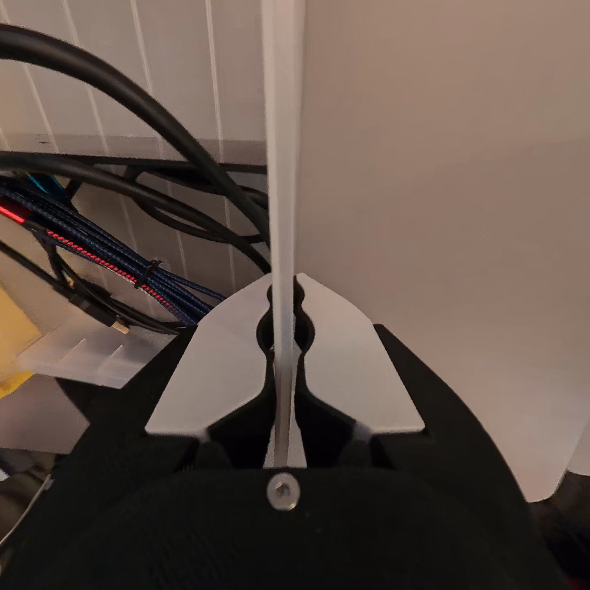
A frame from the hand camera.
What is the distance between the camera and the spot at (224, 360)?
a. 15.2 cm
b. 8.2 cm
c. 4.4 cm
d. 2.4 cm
b. 8.2 cm
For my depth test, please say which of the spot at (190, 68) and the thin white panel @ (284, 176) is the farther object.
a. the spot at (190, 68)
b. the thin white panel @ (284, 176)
a. the spot at (190, 68)
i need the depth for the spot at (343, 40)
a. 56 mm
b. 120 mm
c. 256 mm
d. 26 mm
b. 120 mm
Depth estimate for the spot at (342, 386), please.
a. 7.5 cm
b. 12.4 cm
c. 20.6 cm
a. 7.5 cm
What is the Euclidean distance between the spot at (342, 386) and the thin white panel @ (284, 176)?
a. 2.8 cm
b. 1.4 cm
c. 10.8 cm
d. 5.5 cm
d. 5.5 cm
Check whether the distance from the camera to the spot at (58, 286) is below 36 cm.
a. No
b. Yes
b. Yes
